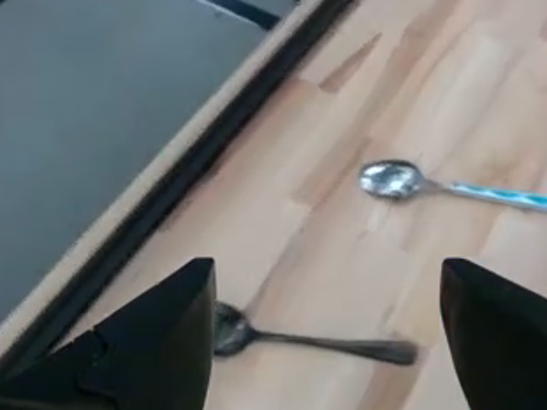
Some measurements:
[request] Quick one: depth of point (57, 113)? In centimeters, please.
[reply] 154.9 cm
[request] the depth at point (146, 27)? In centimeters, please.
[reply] 172.2 cm
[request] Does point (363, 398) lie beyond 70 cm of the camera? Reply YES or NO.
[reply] NO
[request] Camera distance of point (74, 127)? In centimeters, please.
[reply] 152.6 cm
